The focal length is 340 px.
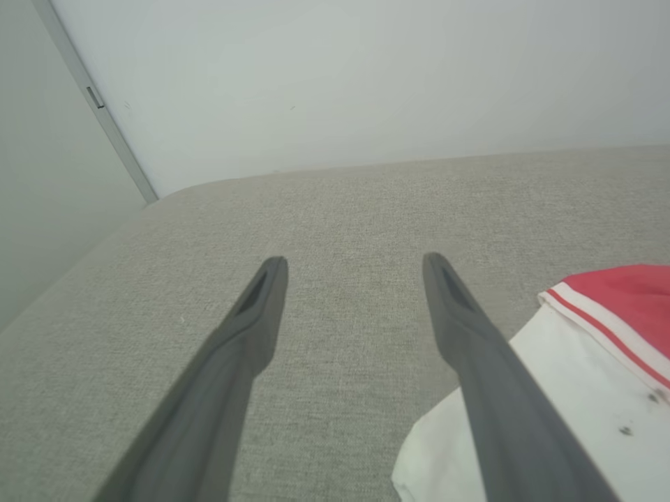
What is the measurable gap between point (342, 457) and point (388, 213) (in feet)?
0.649

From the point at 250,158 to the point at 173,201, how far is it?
0.755 ft

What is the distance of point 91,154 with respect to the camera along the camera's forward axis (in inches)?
24.07

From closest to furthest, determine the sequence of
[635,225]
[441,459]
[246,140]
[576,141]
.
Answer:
[441,459]
[635,225]
[576,141]
[246,140]

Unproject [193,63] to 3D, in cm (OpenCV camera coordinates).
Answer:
(-22.6, -30.1, 55.9)

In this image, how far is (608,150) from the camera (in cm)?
33.5

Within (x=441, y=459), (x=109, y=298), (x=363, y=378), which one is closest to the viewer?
(x=441, y=459)

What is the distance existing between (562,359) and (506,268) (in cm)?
7.1

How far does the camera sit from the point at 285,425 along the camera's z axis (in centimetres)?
17.3

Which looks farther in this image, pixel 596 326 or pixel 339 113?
pixel 339 113

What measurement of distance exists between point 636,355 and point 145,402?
25.8 cm

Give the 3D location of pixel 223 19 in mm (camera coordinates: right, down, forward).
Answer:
(-165, -345, 508)

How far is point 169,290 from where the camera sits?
0.923 ft

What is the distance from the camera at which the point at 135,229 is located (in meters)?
0.404

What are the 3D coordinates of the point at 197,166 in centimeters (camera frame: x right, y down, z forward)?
(-26.3, -16.4, 68.2)

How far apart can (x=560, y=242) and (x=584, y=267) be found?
0.090 feet

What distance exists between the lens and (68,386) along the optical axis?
22.9 centimetres

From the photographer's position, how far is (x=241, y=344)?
79mm

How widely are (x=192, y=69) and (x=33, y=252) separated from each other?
361mm

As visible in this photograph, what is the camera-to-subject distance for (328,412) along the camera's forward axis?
6.82 inches

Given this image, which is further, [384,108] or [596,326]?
[384,108]

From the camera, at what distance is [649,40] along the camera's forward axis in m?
0.397

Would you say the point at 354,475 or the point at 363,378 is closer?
the point at 354,475
